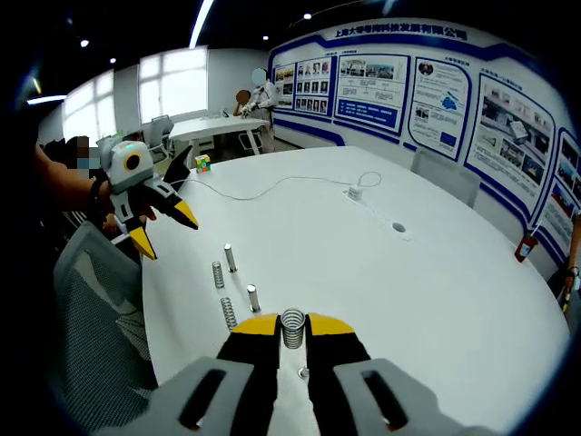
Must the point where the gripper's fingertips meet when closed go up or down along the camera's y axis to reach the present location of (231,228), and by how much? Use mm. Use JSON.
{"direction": "up", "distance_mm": 52}

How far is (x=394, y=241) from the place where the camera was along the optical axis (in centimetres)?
41.3

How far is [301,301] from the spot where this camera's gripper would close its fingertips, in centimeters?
17.0

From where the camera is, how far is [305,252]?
1.218 feet

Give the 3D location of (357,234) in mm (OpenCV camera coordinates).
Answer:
(145, 24, 424)

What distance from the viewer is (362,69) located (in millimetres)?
1797

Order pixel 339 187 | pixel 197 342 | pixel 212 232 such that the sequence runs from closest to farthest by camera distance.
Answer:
1. pixel 197 342
2. pixel 212 232
3. pixel 339 187

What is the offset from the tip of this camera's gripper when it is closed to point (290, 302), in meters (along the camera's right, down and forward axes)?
(-0.009, 0.061, 0.156)

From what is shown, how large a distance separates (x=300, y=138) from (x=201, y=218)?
3539 millimetres

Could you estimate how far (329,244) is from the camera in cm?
39.3

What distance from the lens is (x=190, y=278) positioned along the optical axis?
298mm

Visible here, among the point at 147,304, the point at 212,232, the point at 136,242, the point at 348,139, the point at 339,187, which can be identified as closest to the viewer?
the point at 136,242

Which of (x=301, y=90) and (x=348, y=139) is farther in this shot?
(x=301, y=90)

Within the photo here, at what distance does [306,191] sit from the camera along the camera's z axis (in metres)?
0.58

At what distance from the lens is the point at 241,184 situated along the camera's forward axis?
59.8 cm

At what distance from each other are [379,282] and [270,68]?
5.09 meters

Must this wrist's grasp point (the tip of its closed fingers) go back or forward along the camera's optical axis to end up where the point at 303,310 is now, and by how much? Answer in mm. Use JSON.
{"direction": "forward", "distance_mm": 145}

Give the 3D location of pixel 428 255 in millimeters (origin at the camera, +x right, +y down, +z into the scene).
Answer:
(322, 75, 374)

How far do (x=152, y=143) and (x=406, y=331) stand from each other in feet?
9.97

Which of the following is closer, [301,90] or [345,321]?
[345,321]

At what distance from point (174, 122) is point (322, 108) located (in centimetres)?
324.6

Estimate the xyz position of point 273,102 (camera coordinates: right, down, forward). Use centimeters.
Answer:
(-27.5, -164.8, 219.6)

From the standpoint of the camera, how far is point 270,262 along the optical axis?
0.35 meters

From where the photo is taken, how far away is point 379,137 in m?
2.09

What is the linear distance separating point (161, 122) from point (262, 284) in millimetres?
3269

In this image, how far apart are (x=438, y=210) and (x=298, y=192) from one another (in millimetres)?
529

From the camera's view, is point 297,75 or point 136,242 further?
point 297,75
